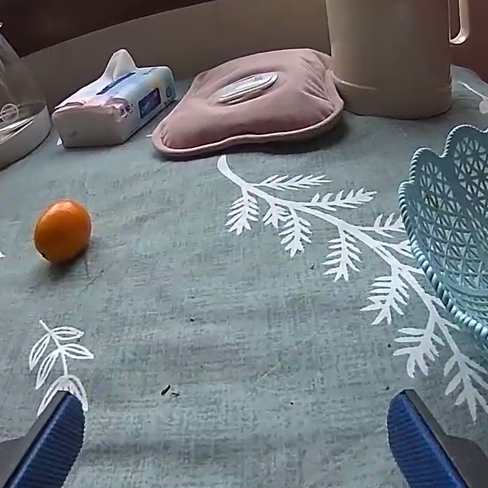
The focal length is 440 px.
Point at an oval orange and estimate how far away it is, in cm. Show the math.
Pixel: (62, 230)
Endpoints: (40, 254), (86, 208)
Size in the image = sqrt((86 - 40)^2 + (254 - 208)^2) = 65 px
Real size ≈ 4.3 cm
Distance = focal length * real size / size in the image = 440 * 4.3 / 65 = 29.1 cm
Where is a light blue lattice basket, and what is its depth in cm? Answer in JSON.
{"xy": [472, 183], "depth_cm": 21.0}
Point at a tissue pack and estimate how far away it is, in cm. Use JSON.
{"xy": [114, 100], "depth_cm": 41.8}
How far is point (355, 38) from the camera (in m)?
0.347
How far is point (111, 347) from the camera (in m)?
0.214
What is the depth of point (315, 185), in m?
0.292
